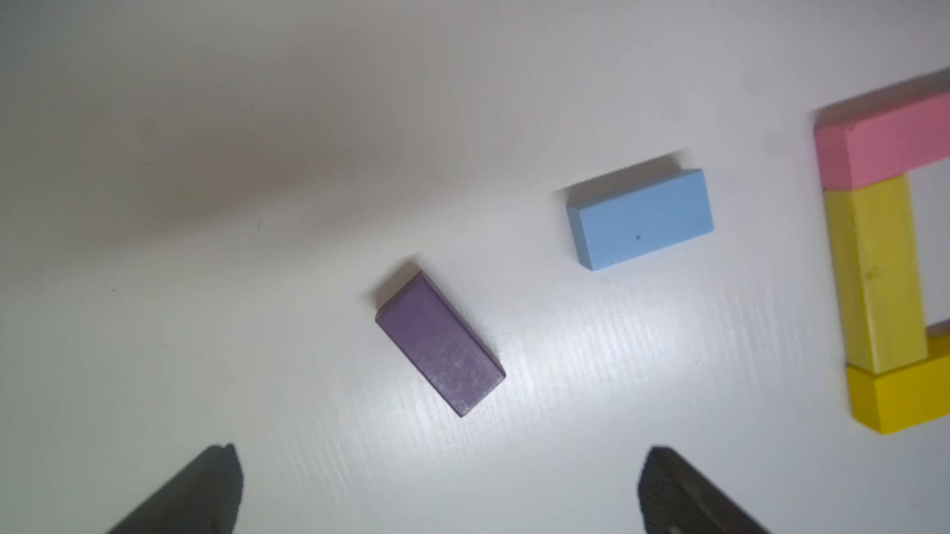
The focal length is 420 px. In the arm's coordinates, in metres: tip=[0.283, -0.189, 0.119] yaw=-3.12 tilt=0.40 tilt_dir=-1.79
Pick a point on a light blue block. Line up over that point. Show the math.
Light blue block: at (642, 220)
Going straight down, the gripper lands at: (420, 335)
Offset right in the image ~ 0.099 m
Offset up in the image ~ 0.049 m
Image right, in the arm's axes = (cos(yaw), sin(yaw)) = (cos(-3.12), sin(-3.12)) = (-1.000, -0.022)
Image up, in the arm's axes = (-sin(yaw), cos(yaw)) = (0.022, -1.000)
Move = offset right * image right + offset up * image up = 0.099 * (-1.000, -0.022) + 0.049 * (0.022, -1.000) = (-0.098, -0.051) m
New position = tip + move = (0.283, -0.189) + (-0.098, -0.051) = (0.185, -0.240) m
Length of the move = sqrt((-0.098)**2 + (-0.051)**2) = 0.110 m
Lined up already (within 0.02 m)? 0.110 >= 0.02, so no
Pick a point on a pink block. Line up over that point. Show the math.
Pink block: at (873, 148)
Going straight down, the gripper lands at: (420, 335)
Offset right in the image ~ 0.208 m
Offset up in the image ~ 0.080 m
Image right, in the arm's axes = (cos(yaw), sin(yaw)) = (cos(-3.12), sin(-3.12)) = (-1.000, -0.022)
Image up, in the arm's axes = (-sin(yaw), cos(yaw)) = (0.022, -1.000)
Move = offset right * image right + offset up * image up = 0.208 * (-1.000, -0.022) + 0.080 * (0.022, -1.000) = (-0.206, -0.085) m
New position = tip + move = (0.283, -0.189) + (-0.206, -0.085) = (0.077, -0.274) m
Length of the move = sqrt((-0.206)**2 + (-0.085)**2) = 0.223 m
Lined up already (within 0.02 m)? 0.223 >= 0.02, so no
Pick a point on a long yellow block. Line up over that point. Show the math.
Long yellow block: at (869, 215)
Going straight down, the gripper lands at: (420, 335)
Offset right in the image ~ 0.211 m
Offset up in the image ~ 0.050 m
Image right, in the arm's axes = (cos(yaw), sin(yaw)) = (cos(-3.12), sin(-3.12)) = (-1.000, -0.022)
Image up, in the arm's axes = (-sin(yaw), cos(yaw)) = (0.022, -1.000)
Move = offset right * image right + offset up * image up = 0.211 * (-1.000, -0.022) + 0.050 * (0.022, -1.000) = (-0.210, -0.055) m
New position = tip + move = (0.283, -0.189) + (-0.210, -0.055) = (0.073, -0.244) m
Length of the move = sqrt((-0.210)**2 + (-0.055)**2) = 0.217 m
Lined up already (within 0.02 m)? 0.217 >= 0.02, so no
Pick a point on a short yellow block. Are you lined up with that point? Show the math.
Short yellow block: at (910, 396)
Going straight down, the gripper lands at: (420, 335)
Offset right in the image ~ 0.244 m
Offset up in the image ~ -0.034 m
Image right, in the arm's axes = (cos(yaw), sin(yaw)) = (cos(-3.12), sin(-3.12)) = (-1.000, -0.022)
Image up, in the arm's axes = (-sin(yaw), cos(yaw)) = (0.022, -1.000)
Move = offset right * image right + offset up * image up = 0.244 * (-1.000, -0.022) + (-0.034) * (0.022, -1.000) = (-0.245, 0.029) m
New position = tip + move = (0.283, -0.189) + (-0.245, 0.029) = (0.038, -0.160) m
Length of the move = sqrt((-0.245)**2 + 0.029**2) = 0.247 m
Lined up (within 0.02 m)? 0.247 >= 0.02, so no
